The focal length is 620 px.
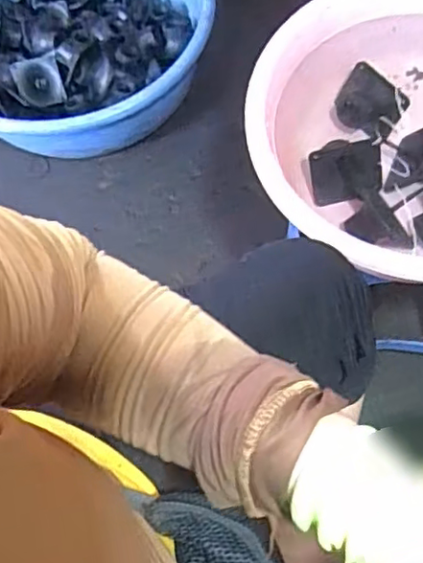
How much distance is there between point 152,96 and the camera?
129.6cm

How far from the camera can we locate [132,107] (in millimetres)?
1265

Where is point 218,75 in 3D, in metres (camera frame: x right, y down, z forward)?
(0.021, -0.507, 1.590)

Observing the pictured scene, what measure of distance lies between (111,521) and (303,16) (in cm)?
75.6

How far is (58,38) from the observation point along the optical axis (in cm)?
144.6

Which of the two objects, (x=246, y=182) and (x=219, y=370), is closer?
(x=219, y=370)

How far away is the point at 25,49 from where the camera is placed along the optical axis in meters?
1.496

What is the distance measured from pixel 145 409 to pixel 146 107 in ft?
3.563

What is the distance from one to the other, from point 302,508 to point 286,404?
0.047 meters

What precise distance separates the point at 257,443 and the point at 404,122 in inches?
28.19

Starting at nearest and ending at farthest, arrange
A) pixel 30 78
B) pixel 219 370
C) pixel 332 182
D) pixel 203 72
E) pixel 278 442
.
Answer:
pixel 278 442, pixel 219 370, pixel 332 182, pixel 30 78, pixel 203 72

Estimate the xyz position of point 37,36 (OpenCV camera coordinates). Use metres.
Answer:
(-0.371, -0.528, 1.445)

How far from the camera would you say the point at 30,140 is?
4.202ft

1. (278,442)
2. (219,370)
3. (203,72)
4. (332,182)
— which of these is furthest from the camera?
(203,72)

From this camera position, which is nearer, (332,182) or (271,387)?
(271,387)

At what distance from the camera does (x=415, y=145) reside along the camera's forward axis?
2.644 ft

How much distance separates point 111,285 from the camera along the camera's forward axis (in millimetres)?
340

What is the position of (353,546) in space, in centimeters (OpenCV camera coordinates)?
(5.9, 11.1, 24.8)

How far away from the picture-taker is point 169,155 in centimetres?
149.5

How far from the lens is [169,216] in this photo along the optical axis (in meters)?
1.449

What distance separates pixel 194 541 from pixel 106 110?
100.2 centimetres

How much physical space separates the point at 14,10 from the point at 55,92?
349mm

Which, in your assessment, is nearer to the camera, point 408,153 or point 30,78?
point 408,153
